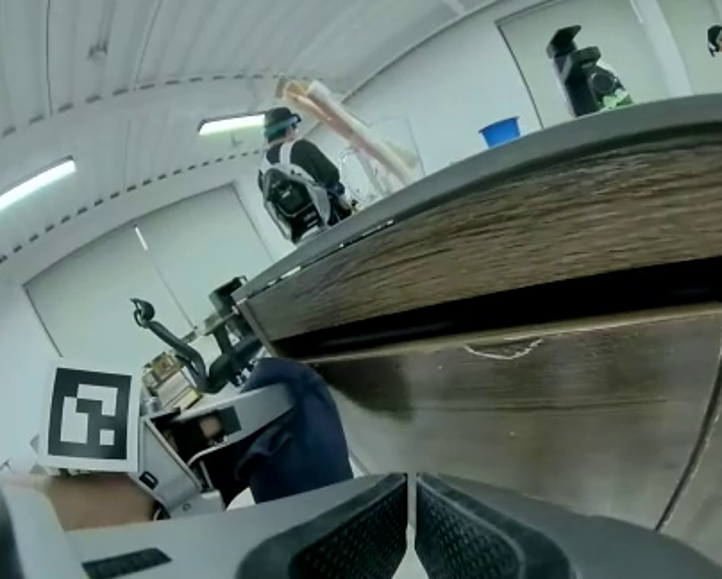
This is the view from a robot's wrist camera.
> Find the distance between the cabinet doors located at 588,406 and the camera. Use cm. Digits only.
11.8
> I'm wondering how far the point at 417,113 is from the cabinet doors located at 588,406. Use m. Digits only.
4.060
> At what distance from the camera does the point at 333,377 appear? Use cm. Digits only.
25.7
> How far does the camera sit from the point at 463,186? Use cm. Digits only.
11.8
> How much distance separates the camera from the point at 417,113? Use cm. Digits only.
333.6
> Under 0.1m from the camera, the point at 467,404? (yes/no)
No.
